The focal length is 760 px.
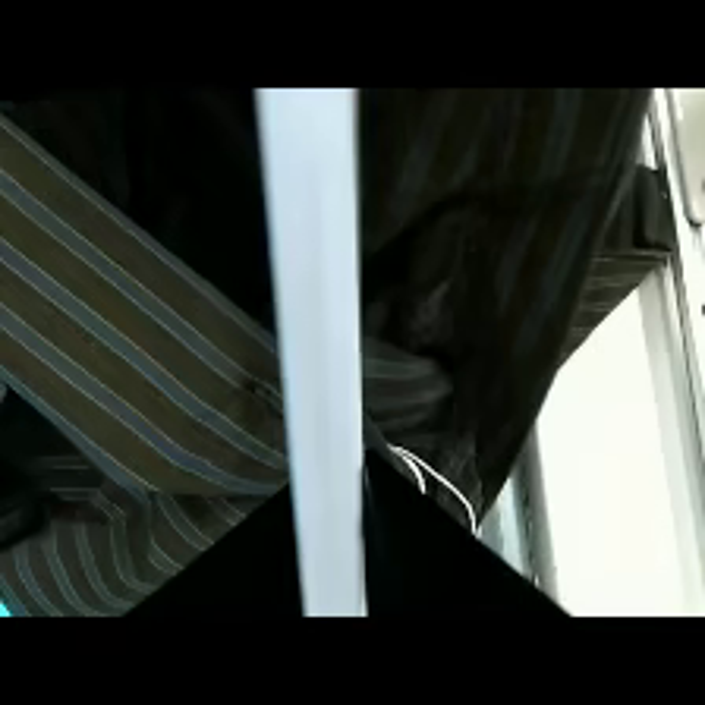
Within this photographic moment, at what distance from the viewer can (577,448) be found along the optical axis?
0.330 meters

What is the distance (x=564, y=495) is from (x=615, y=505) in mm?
24

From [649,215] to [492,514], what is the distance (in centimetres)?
14.9

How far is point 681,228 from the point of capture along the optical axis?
33.6 cm

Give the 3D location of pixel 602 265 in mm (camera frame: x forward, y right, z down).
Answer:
(319, 116, -42)

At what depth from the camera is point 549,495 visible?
1.065ft

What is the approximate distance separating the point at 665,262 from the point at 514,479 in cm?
12.1

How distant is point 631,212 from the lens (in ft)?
1.089

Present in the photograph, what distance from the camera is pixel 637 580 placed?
330 millimetres

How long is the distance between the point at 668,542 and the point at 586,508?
0.042 m

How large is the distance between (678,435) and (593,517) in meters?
0.056

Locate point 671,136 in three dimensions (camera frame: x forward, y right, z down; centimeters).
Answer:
(33.7, 15.3, -10.2)

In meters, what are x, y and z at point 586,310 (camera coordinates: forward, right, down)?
(0.320, 0.109, -0.023)

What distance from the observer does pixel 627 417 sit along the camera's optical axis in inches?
13.25

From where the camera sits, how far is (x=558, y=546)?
1.061 ft

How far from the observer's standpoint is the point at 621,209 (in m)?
0.330

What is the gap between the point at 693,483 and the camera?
33.8 centimetres
